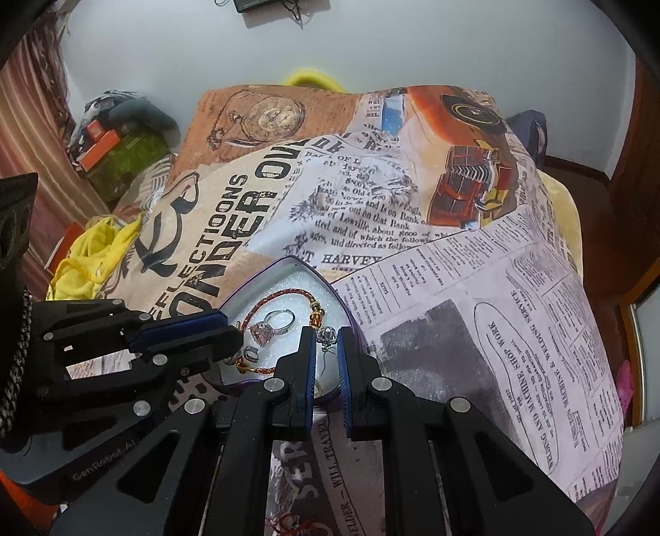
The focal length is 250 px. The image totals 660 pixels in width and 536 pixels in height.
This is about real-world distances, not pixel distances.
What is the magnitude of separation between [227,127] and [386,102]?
36.9cm

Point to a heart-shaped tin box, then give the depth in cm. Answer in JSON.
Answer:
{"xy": [289, 261], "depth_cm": 17.3}

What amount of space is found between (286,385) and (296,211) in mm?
170

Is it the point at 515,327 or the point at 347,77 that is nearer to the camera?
the point at 515,327

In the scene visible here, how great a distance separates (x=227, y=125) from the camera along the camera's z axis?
44.0 centimetres

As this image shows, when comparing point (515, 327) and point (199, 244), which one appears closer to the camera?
point (515, 327)

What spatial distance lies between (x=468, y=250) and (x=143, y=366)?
0.22 m

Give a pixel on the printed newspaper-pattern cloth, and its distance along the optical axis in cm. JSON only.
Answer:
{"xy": [454, 330], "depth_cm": 14.2}

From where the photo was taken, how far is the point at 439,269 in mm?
172

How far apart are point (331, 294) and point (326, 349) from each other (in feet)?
0.11

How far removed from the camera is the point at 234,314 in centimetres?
16.5

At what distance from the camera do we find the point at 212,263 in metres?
0.21

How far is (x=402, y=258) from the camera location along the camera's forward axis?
0.612 feet

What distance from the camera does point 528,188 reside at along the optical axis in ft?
0.75

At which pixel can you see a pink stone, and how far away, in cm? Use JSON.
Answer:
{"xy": [274, 324], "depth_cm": 15.6}

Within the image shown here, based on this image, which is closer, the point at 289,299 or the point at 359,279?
the point at 289,299

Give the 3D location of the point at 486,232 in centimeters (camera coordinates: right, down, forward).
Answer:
(14.7, -3.6, 19.2)

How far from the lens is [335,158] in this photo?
258 mm

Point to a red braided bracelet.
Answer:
[285,294]

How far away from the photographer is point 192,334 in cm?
12.1

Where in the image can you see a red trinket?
(291,524)

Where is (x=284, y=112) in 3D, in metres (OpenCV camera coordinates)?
(-0.076, -0.323, 0.437)

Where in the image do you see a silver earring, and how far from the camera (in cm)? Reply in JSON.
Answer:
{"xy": [327, 335], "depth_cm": 14.0}
